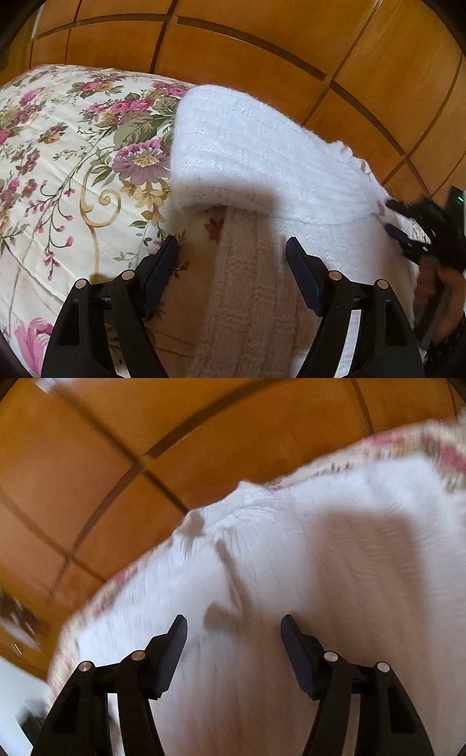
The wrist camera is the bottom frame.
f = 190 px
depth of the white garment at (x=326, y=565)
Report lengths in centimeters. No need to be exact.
Close to 13 centimeters.

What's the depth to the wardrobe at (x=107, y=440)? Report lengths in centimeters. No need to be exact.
The depth is 22 centimeters.

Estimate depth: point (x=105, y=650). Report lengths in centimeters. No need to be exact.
It's about 20 centimeters away.

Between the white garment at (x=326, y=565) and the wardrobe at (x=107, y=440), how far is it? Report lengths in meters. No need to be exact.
It comes to 0.37 meters.

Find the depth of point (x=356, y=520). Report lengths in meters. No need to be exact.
Maybe 0.13 meters.

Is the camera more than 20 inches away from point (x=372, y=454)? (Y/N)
N.

